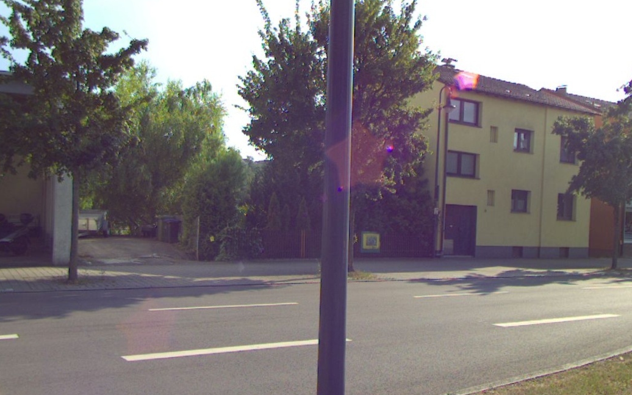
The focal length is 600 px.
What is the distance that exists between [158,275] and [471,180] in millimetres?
16401

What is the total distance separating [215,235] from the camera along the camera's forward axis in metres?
23.1

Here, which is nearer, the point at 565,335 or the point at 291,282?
the point at 565,335

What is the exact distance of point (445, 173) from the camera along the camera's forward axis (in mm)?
26048

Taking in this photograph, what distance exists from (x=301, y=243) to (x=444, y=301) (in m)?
10.9

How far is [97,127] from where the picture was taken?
1424cm

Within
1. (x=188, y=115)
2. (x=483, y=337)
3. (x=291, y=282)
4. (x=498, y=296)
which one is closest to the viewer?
(x=483, y=337)

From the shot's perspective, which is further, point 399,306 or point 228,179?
point 228,179

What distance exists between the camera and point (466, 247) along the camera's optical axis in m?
27.1

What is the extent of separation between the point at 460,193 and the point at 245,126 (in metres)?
13.0

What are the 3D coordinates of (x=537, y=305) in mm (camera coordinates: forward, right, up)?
(11436, 4148, -1962)

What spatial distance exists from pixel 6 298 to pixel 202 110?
18.3m

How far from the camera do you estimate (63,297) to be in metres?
10.8

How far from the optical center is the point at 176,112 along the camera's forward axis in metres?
27.1

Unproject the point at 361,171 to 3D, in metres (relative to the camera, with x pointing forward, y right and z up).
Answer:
(18.37, 1.36, 0.75)

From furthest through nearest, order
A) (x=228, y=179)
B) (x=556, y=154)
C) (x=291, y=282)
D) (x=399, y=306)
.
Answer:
1. (x=556, y=154)
2. (x=228, y=179)
3. (x=291, y=282)
4. (x=399, y=306)

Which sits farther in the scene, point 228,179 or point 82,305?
point 228,179

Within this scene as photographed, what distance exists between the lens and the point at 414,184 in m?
25.4

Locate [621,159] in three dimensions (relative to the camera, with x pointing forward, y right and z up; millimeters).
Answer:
(25064, 12306, 1462)

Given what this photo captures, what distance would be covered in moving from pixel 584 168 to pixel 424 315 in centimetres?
1765

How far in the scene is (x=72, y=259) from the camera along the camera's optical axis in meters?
17.1

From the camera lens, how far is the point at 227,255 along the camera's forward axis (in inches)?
794

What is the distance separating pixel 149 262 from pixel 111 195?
11262 millimetres
